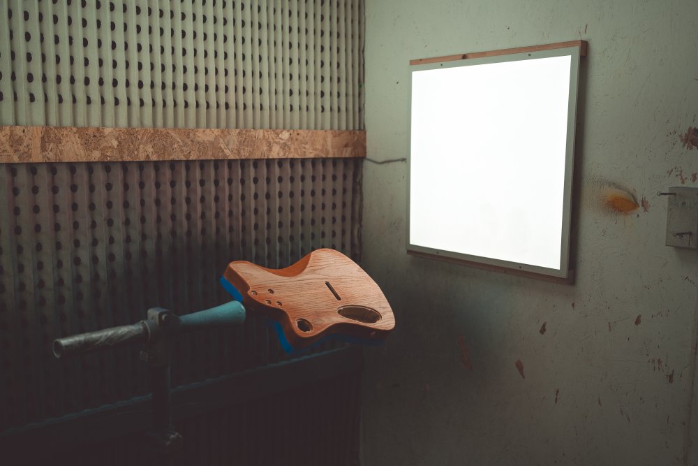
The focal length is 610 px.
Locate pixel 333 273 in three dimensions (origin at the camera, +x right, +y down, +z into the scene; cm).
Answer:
(-6, 16, 240)

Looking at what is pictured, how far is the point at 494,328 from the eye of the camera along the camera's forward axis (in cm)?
261

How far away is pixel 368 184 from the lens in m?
3.09

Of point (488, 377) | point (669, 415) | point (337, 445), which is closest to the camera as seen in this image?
point (669, 415)

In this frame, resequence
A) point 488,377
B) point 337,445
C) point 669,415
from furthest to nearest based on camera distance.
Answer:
point 337,445, point 488,377, point 669,415

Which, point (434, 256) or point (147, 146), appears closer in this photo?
point (147, 146)

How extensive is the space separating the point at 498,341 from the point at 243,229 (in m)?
1.21

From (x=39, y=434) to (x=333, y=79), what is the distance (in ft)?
6.41

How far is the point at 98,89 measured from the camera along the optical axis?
222 cm

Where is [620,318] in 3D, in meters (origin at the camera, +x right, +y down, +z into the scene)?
(0.98, 0.31, 2.20)

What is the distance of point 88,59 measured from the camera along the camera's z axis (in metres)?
2.20

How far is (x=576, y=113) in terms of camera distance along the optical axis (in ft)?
7.28

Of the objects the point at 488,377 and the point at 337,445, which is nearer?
the point at 488,377

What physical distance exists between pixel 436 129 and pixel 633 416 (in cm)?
139

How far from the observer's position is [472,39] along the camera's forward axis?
2.55 meters

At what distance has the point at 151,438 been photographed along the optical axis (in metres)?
1.59

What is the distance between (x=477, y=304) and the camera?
2.67 m

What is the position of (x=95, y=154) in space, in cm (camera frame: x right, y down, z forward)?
(-93, -29, 222)

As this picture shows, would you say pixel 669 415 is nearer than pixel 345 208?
Yes

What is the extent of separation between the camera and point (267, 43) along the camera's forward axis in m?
2.67

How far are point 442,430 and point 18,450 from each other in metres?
1.77

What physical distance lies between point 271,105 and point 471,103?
88cm

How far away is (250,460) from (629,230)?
191 cm
